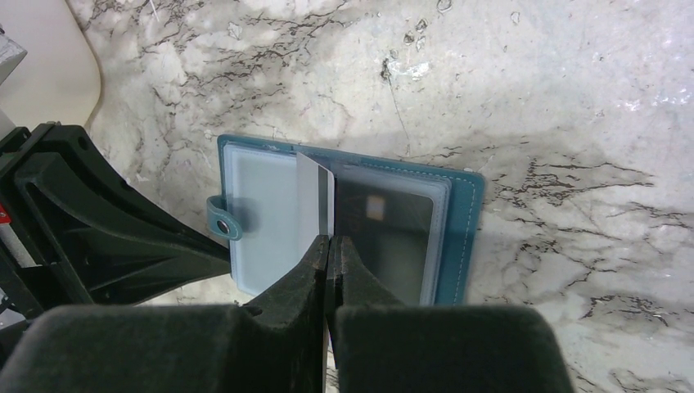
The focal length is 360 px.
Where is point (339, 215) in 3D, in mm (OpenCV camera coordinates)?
(-5, 8, 180)

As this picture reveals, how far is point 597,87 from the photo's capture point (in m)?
0.12

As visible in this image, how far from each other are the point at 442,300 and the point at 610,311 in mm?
66

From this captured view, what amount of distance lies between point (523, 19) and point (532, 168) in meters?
0.06

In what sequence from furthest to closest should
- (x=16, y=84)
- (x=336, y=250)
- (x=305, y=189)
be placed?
(x=16, y=84)
(x=305, y=189)
(x=336, y=250)

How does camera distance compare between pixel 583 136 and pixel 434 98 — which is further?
pixel 434 98

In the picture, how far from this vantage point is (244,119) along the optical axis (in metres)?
0.21

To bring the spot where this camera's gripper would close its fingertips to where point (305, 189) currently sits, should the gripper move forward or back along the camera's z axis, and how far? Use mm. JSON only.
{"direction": "forward", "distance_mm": 30}

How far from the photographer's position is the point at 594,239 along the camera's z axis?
13.5 centimetres

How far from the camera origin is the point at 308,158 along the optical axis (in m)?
0.17

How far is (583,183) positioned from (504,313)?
0.410 ft

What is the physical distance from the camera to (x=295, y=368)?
5.6 cm

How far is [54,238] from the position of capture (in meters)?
0.17

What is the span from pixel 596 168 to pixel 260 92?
16.7 cm

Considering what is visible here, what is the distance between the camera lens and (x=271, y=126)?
20.5 centimetres

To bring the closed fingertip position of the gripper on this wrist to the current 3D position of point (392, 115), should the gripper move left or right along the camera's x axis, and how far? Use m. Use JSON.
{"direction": "right", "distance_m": 0.027}

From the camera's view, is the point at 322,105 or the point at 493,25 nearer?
the point at 493,25

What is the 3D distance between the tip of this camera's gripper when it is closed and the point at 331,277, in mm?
44

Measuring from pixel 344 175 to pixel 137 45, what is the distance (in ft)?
0.63

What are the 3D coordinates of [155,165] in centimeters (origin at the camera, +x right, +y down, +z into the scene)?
(-15.1, -2.6, 27.4)

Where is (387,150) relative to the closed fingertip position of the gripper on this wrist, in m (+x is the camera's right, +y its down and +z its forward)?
(0.025, -0.042, 0.022)

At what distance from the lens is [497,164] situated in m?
0.15

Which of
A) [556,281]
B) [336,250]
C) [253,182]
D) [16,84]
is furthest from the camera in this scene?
[16,84]

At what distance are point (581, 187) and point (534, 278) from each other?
43 mm

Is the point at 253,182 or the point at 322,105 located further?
the point at 253,182

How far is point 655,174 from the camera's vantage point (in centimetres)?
12.2

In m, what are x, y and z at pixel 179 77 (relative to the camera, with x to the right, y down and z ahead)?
(-0.114, -0.081, 0.235)
